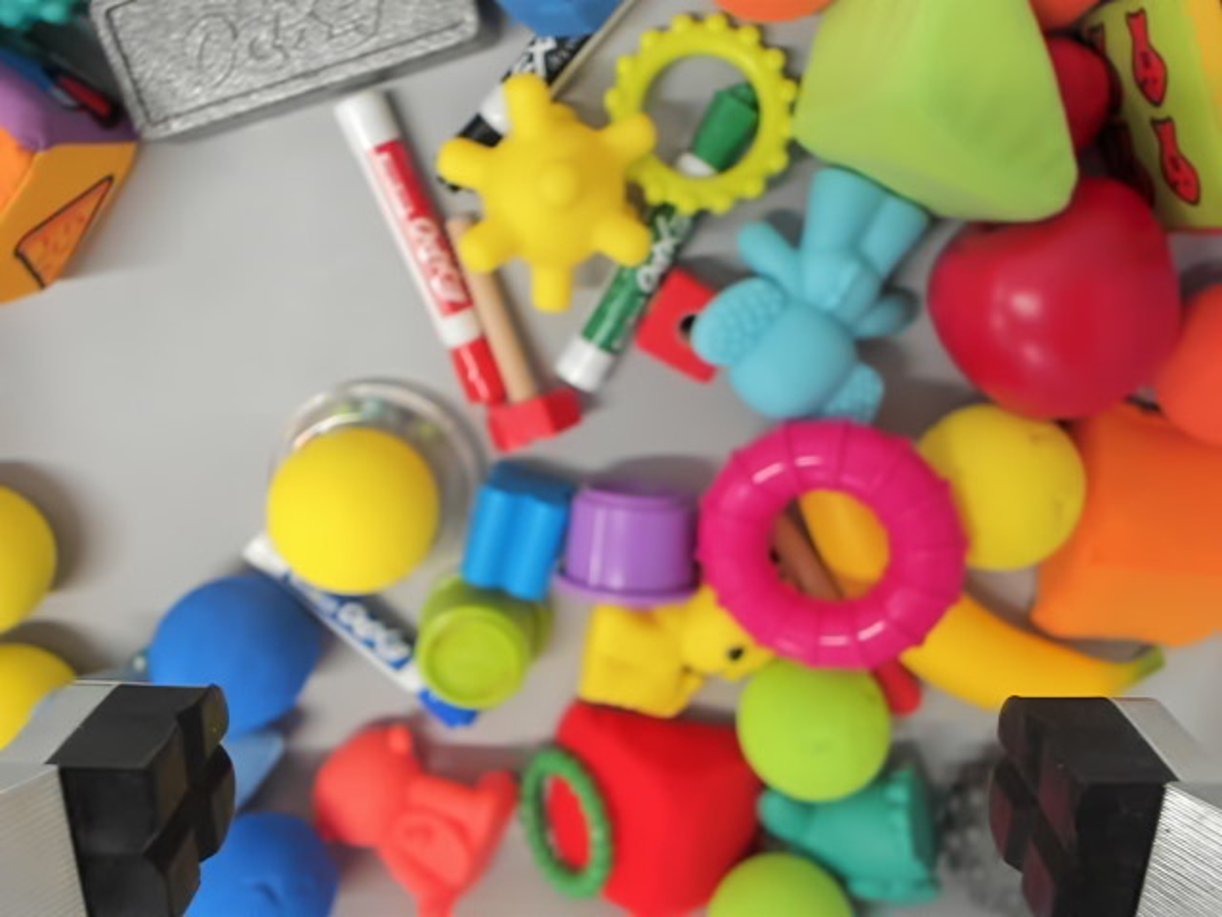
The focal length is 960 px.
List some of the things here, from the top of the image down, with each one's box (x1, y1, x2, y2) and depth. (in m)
silver metal eraser: [90, 0, 479, 139], 0.335 m
red apple: [1046, 36, 1115, 153], 0.324 m
yellow spiky toy: [437, 75, 657, 311], 0.301 m
green marker: [556, 84, 758, 392], 0.336 m
red marker: [336, 92, 506, 405], 0.347 m
light blue plush toy: [691, 168, 930, 422], 0.337 m
red apple: [930, 178, 1180, 418], 0.310 m
red toy hammer: [447, 216, 582, 453], 0.364 m
yellow ball: [918, 405, 1086, 571], 0.341 m
pink ring toy: [699, 420, 966, 669], 0.335 m
yellow ball: [267, 426, 441, 596], 0.347 m
purple cup: [558, 483, 699, 608], 0.360 m
yellow banana: [800, 491, 1163, 709], 0.383 m
blue ball: [147, 575, 323, 736], 0.376 m
blue ball: [187, 812, 338, 917], 0.383 m

